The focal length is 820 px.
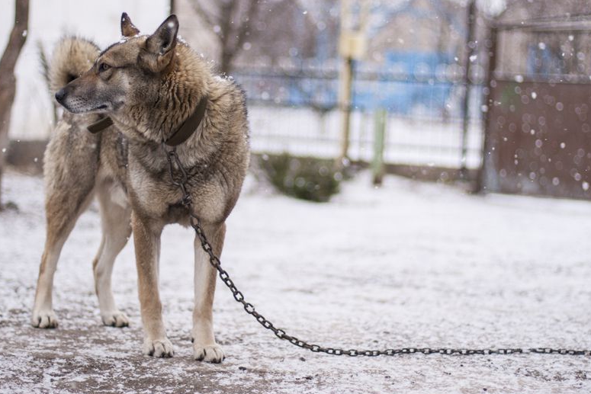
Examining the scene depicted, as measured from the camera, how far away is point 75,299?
19.1 ft

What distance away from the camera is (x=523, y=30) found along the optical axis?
530 inches

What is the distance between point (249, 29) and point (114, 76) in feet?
44.0

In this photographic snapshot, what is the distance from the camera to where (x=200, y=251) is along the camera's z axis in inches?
175

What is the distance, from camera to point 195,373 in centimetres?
413

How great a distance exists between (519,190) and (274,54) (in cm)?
1382

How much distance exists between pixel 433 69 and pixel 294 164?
23.9m

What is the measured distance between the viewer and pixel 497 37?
45.2 ft

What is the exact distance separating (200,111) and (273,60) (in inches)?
814

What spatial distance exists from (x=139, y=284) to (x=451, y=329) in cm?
209

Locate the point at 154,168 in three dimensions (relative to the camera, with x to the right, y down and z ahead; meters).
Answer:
(-0.74, -0.15, 4.32)

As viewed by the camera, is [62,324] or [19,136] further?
[19,136]

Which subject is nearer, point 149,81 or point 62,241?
point 149,81

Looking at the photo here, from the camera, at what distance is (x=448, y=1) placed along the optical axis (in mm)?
29899

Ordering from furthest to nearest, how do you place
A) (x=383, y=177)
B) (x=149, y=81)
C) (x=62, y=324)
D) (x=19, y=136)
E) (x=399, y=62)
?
(x=399, y=62) → (x=383, y=177) → (x=19, y=136) → (x=62, y=324) → (x=149, y=81)

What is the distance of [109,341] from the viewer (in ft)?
15.5

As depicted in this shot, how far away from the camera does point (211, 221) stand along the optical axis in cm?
435

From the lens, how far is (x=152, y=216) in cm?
435

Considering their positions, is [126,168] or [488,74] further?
[488,74]

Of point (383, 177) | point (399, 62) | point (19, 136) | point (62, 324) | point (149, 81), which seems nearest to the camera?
point (149, 81)

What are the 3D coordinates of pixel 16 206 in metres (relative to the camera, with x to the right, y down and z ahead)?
(-3.16, 0.10, 9.33)

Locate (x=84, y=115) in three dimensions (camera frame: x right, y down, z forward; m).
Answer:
(-1.29, -0.50, 5.03)

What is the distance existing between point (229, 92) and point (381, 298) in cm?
246
